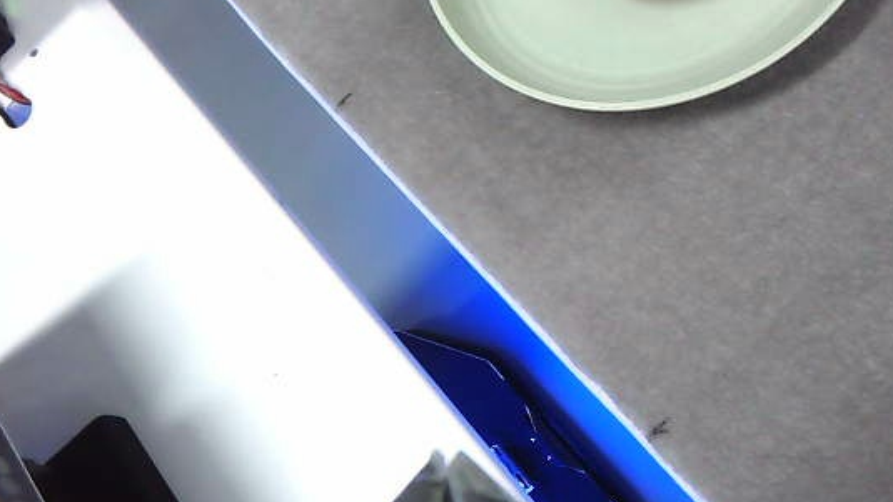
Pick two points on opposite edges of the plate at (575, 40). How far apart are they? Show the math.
Actual size ≈ 16.0 cm
Opposite edges: (441, 22), (823, 22)
Size in pixels = 823 − 441 = 382 px
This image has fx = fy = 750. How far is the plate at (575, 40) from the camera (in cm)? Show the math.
Distance = focal length × actual size ÷ size in pixels = 750 × 16.0 ÷ 382 = 31.4 cm
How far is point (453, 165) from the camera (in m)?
0.353
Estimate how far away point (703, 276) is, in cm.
31.1
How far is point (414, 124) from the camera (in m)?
0.363
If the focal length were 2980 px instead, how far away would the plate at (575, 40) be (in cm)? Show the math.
Distance = focal length × actual size ÷ size in pixels = 2980 × 16.0 ÷ 382 = 124.8 cm
